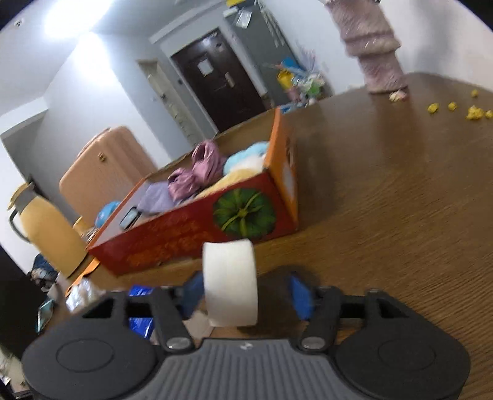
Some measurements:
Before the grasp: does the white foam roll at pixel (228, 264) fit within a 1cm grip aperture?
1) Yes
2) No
2)
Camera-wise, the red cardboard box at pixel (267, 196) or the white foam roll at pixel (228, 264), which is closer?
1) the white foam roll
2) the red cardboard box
1)
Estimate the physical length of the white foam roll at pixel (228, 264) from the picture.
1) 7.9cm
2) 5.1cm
2)
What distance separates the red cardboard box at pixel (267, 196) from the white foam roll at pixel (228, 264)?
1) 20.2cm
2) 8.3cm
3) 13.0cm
2)
